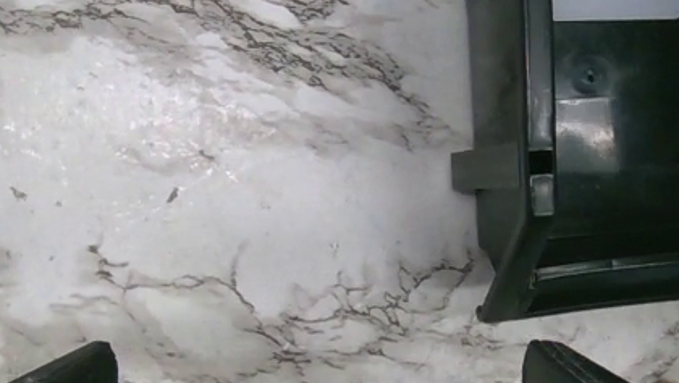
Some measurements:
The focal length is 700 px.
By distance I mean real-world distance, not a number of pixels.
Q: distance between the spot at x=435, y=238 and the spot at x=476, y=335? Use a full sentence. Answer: The distance separating the spot at x=435, y=238 and the spot at x=476, y=335 is roughly 4.4 centimeters.
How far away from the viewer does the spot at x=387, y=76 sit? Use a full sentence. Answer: Seen from the camera, the spot at x=387, y=76 lies at a depth of 27.8 centimeters.
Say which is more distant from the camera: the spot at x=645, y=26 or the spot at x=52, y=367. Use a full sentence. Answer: Between the spot at x=645, y=26 and the spot at x=52, y=367, the one lying at greater depth is the spot at x=645, y=26.
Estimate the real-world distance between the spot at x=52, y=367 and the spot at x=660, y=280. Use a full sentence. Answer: A straight line from the spot at x=52, y=367 to the spot at x=660, y=280 would be 21.1 centimeters long.
